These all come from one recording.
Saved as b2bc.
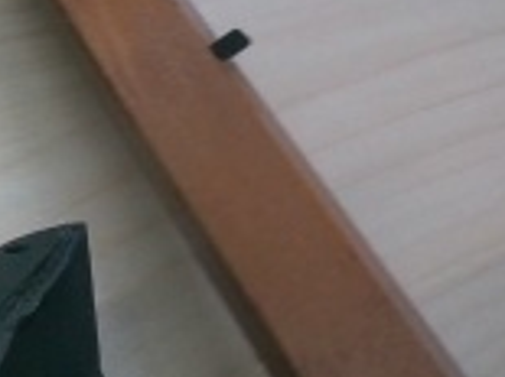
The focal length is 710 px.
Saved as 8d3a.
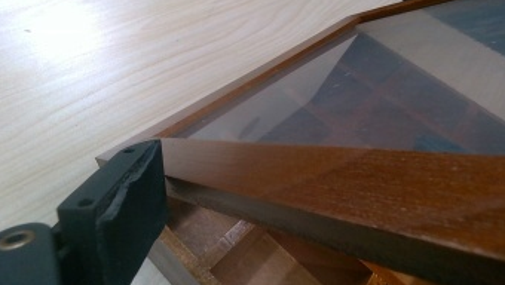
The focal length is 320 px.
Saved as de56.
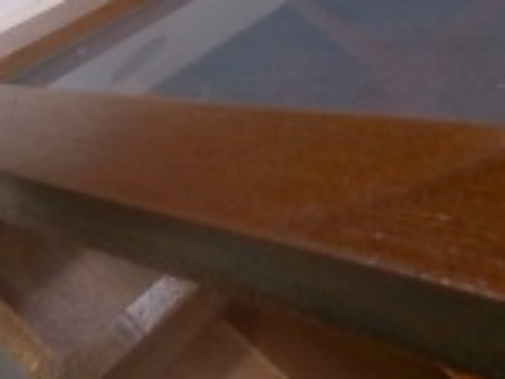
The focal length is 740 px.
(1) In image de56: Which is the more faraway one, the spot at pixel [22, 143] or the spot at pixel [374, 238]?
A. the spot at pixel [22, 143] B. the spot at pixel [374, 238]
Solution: A
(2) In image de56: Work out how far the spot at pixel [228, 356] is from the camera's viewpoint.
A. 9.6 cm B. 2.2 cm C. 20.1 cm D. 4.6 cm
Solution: C
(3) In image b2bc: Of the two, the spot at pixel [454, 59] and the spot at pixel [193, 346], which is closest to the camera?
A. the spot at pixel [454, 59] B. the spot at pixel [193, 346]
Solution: B
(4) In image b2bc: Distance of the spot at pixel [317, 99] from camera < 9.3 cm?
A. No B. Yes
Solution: A
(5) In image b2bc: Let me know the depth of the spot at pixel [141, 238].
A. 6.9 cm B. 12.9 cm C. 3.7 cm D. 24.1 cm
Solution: B
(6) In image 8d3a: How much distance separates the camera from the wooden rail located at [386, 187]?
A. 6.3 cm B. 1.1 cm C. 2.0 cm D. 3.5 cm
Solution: A
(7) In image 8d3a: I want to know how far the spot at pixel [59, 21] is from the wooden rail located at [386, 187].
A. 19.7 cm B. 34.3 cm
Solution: B
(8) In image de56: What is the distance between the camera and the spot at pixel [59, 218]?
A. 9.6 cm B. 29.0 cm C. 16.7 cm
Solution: A
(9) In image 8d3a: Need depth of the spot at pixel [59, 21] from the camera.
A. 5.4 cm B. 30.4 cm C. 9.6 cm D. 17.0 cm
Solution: B
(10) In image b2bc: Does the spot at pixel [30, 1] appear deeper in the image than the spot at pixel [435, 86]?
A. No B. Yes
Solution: A
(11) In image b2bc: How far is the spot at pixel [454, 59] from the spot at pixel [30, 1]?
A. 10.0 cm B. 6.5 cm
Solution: A
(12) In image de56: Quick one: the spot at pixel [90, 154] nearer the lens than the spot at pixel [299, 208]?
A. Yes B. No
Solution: B
